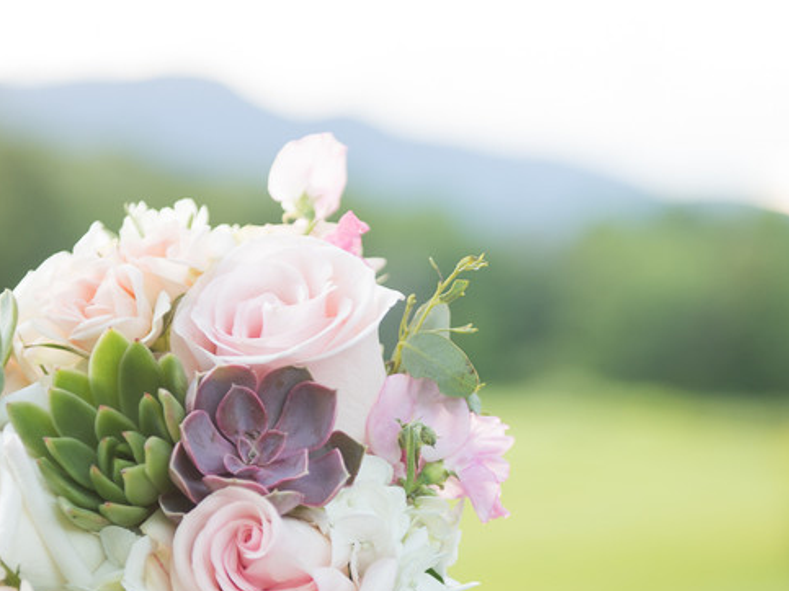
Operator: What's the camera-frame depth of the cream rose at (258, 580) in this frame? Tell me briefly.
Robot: 489 millimeters, roughly.
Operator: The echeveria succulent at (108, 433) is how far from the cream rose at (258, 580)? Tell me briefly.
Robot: approx 74 millimeters
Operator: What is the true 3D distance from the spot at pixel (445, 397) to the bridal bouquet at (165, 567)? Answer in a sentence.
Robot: It's about 123 millimeters.
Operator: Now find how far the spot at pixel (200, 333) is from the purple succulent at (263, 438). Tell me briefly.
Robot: Roughly 46 millimeters.
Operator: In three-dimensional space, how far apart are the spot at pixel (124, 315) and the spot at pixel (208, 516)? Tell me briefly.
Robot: Close to 83 millimeters.
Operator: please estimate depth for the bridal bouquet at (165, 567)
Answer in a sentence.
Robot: It's 498 millimeters away.
